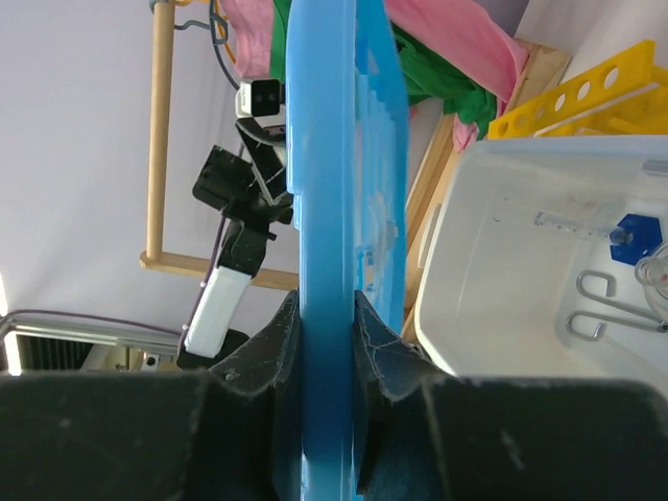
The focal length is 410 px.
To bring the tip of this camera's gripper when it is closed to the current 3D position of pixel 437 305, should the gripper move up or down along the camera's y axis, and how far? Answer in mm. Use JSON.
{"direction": "down", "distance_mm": 44}

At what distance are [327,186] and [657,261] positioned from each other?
32.4 cm

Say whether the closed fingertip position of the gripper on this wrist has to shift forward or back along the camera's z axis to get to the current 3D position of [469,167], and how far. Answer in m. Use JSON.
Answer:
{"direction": "forward", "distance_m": 0.265}

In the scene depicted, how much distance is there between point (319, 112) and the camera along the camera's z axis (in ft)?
0.352

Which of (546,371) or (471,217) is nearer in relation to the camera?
(471,217)

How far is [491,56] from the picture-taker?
57.2cm

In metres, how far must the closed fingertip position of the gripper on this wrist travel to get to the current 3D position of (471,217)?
0.316

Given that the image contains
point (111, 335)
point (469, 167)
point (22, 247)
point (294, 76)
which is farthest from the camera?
point (111, 335)

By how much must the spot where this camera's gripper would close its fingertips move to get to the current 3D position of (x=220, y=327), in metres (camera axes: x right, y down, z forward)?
(-0.168, 0.096, 0.462)

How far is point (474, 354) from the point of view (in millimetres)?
449

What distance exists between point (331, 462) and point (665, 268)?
0.325 metres

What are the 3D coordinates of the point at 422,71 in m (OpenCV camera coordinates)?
(0.125, -0.255, 0.574)

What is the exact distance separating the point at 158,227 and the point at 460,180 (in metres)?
0.568

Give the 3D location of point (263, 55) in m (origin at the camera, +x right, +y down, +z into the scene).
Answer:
(-0.113, -0.316, 0.654)

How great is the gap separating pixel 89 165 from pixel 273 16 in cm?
50.3

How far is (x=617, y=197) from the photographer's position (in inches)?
17.74

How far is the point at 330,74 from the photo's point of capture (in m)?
0.107

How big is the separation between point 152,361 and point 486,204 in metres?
0.947

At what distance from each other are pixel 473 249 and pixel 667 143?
0.747 ft

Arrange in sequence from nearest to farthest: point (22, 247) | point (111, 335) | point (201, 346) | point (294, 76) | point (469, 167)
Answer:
point (294, 76) < point (469, 167) < point (201, 346) < point (22, 247) < point (111, 335)

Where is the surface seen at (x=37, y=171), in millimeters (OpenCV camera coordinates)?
(-594, -161, 807)

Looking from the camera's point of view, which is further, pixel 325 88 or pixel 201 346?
pixel 201 346

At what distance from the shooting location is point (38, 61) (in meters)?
0.709

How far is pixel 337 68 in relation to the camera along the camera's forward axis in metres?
0.107

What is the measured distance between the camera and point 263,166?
417 millimetres

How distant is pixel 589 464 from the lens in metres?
0.030

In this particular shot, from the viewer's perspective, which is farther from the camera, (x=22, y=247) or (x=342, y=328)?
(x=22, y=247)
